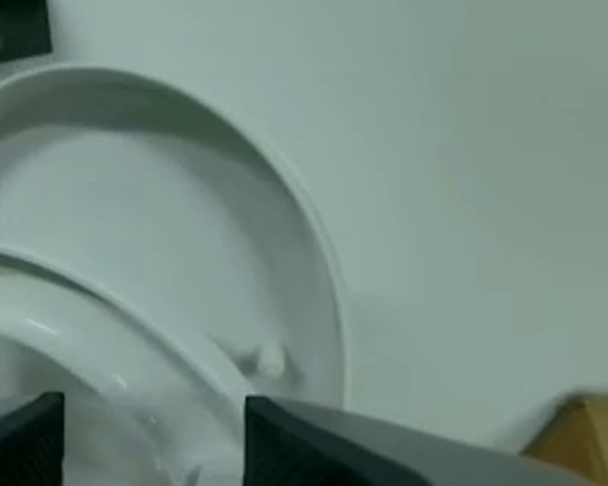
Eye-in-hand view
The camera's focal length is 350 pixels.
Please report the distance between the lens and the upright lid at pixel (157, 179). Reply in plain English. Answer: Around 0.191 m.
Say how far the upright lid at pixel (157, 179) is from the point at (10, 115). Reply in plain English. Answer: Just about 0.119 m.
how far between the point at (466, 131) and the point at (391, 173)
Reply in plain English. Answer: 0.082 m
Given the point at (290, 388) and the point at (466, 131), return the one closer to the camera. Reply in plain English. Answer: It's the point at (290, 388).
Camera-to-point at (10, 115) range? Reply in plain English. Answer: About 0.166 m.
